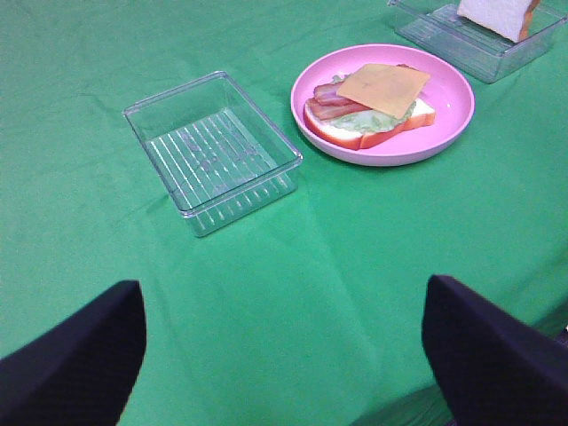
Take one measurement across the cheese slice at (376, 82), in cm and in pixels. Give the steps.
Actual span: about 8.2 cm
Opposite edges: (353, 73), (415, 97)
Span in pixels = sqrt((415 - 353)^2 + (97 - 73)^2) = 66 px
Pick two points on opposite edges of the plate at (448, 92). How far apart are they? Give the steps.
Actual span: about 20.7 cm
Opposite edges: (291, 104), (474, 104)
Span in pixels = 474 - 291 = 183 px
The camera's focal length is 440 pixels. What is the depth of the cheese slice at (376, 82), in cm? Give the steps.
Depth = focal length * actual span / span in pixels = 440 * 8.2 / 66 = 54.7 cm
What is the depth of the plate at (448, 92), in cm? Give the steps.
Depth = focal length * actual span / span in pixels = 440 * 20.7 / 183 = 49.8 cm
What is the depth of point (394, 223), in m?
0.432
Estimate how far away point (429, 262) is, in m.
0.401
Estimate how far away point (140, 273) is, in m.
0.416
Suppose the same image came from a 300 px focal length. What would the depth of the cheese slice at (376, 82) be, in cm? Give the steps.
Depth = focal length * actual span / span in pixels = 300 * 8.2 / 66 = 37.3 cm
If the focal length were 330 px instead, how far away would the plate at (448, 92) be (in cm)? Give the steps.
Depth = focal length * actual span / span in pixels = 330 * 20.7 / 183 = 37.3 cm
